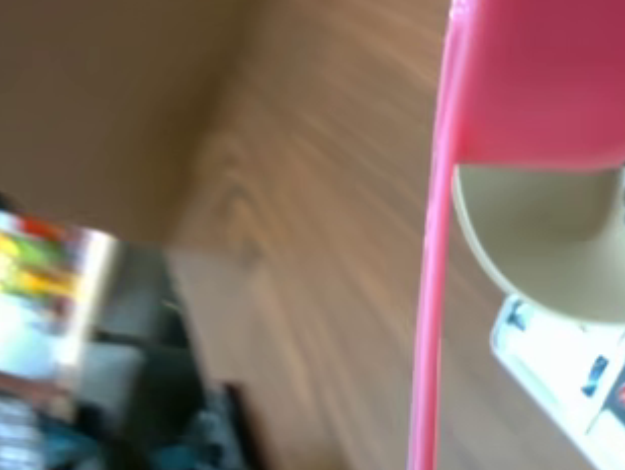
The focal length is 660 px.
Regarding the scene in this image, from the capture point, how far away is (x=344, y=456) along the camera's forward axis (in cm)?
46.7

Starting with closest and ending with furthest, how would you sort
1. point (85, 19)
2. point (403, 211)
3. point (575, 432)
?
point (575, 432) < point (403, 211) < point (85, 19)

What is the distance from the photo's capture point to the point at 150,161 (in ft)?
3.15

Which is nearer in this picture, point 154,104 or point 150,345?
point 154,104

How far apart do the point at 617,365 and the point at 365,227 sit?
27.1 cm

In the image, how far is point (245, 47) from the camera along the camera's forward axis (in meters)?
0.86

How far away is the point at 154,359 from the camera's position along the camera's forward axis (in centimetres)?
255.8

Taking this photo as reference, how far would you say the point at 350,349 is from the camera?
487mm

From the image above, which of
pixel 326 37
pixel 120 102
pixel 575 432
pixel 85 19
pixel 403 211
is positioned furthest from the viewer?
pixel 120 102

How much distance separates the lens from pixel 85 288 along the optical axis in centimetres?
220.4

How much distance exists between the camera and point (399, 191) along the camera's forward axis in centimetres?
47.1

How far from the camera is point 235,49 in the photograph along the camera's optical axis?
35.71 inches

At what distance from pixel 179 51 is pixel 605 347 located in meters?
0.76

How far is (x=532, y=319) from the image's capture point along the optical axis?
306 mm

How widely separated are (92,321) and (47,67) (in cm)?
145.4

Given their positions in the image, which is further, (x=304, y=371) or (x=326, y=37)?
(x=326, y=37)

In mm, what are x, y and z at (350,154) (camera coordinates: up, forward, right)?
(65, 549, 34)

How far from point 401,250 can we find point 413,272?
0.079 ft

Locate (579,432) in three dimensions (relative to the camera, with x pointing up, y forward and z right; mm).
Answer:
(-86, 268, 117)

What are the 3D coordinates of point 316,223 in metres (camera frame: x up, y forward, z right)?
(0.009, 0.584, 0.006)

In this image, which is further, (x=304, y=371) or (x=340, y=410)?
(x=304, y=371)

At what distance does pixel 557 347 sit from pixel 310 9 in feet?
1.67

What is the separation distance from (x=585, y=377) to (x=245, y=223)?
20.29 inches
